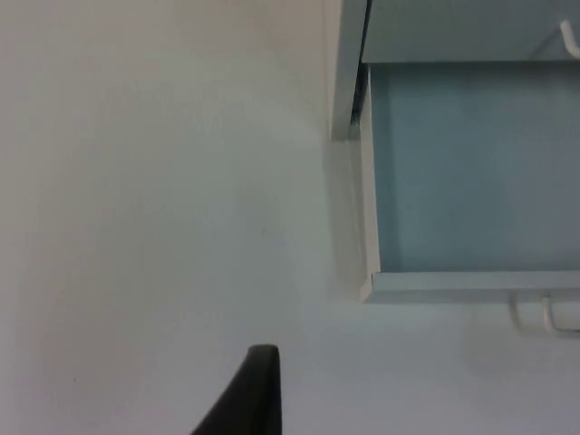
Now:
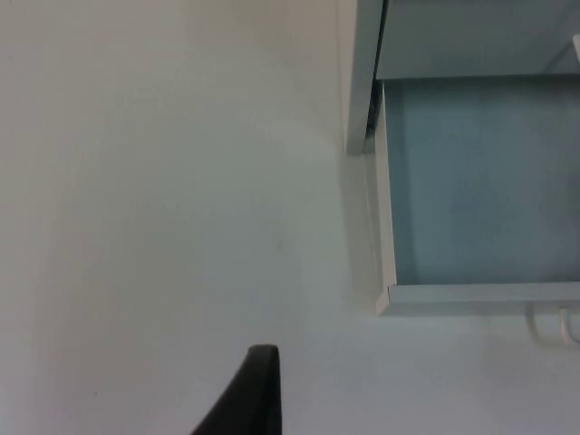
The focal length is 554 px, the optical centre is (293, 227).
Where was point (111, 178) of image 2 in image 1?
[90, 163]
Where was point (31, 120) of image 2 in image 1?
[7, 102]
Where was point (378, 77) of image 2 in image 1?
[364, 61]
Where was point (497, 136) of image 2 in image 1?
[482, 123]
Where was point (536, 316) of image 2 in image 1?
[519, 304]
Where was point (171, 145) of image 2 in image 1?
[153, 129]
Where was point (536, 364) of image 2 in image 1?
[518, 352]
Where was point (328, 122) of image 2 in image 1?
[313, 107]
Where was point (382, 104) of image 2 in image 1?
[368, 89]
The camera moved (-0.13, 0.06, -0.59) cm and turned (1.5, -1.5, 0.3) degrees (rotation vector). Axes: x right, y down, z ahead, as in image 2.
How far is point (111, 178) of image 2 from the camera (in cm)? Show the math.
Match in image 1: (90, 163)
Lens distortion: small
With the camera's turn undone = (90, 163) rotated by (-1.5, 1.5, -0.3) degrees = (107, 179)
Shift in x = 107 - 111 = -4 px, too small to triangulate
Depth by eye ≈ 49.3 cm
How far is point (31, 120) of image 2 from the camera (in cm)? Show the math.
Match in image 1: (7, 102)
Lens distortion: small
With the camera's turn undone = (7, 102) rotated by (-1.5, 1.5, -0.3) degrees = (26, 120)
Shift in x = 26 - 31 = -5 px, too small to triangulate
Depth by eye ≈ 52.4 cm
